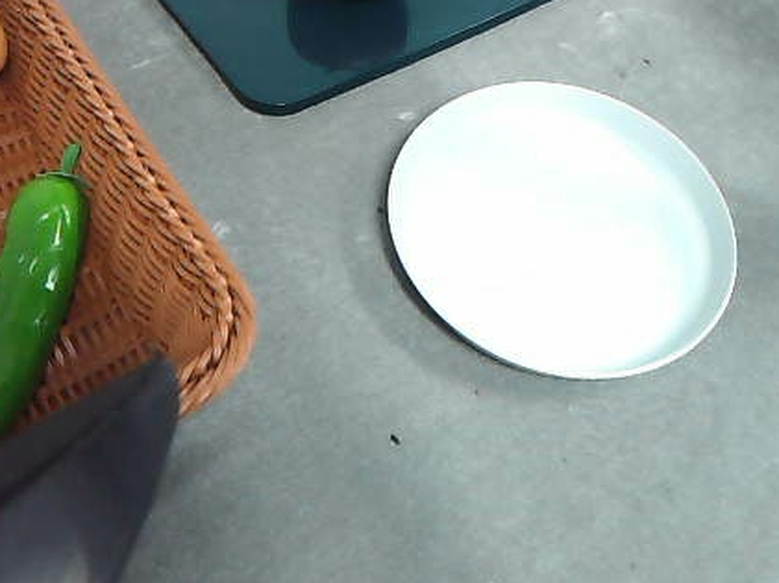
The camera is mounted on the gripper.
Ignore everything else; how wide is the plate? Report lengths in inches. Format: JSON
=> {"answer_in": 7.4}
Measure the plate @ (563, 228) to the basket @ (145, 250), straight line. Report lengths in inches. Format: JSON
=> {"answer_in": 8.2}
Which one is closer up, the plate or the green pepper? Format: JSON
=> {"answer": "green pepper"}
